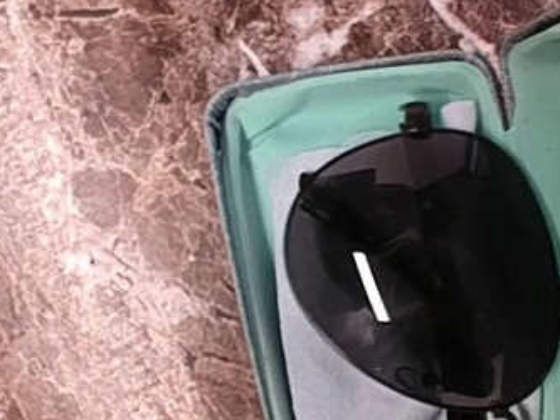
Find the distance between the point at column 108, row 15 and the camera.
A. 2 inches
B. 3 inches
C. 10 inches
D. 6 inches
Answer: D
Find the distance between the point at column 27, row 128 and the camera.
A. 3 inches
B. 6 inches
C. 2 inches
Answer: B
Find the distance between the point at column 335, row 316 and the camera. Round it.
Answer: 4 inches
